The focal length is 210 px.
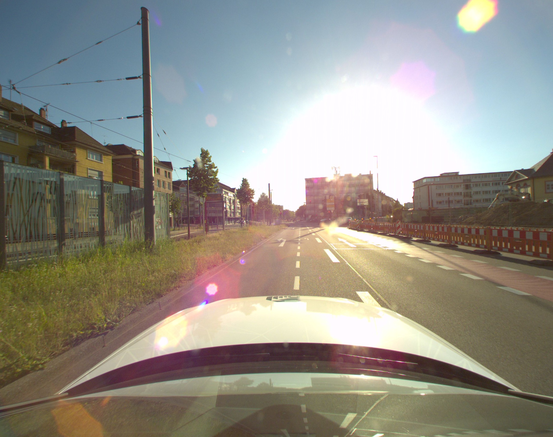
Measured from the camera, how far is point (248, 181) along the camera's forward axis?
21913 mm

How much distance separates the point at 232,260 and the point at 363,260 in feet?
15.4

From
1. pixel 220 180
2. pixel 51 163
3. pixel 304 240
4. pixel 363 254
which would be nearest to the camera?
pixel 363 254

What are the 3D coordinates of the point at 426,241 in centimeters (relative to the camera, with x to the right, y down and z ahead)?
(907, 147, 1288)

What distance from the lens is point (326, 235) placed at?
18147mm

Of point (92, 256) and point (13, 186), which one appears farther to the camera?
point (92, 256)

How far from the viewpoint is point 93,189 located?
8.47m

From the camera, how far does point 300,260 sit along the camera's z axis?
296 inches

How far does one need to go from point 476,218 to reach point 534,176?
44.6 metres

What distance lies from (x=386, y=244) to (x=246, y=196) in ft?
48.2

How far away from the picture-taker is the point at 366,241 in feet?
44.2

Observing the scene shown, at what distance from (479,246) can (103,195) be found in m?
15.3

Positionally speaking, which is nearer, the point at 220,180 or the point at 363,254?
the point at 363,254

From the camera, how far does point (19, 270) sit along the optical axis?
461 centimetres

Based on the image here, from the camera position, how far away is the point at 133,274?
15.1 feet

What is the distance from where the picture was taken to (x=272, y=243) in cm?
1266

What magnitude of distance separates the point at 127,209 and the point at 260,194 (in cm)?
2367

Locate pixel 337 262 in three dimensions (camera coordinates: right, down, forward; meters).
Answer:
(1.99, 1.54, 7.15)

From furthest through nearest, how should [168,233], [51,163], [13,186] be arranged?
[51,163]
[168,233]
[13,186]

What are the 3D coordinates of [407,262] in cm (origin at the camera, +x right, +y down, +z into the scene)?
(431, 151, 700)

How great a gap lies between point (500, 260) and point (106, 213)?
1398 cm

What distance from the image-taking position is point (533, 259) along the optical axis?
6.79 metres

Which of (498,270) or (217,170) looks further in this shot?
(217,170)
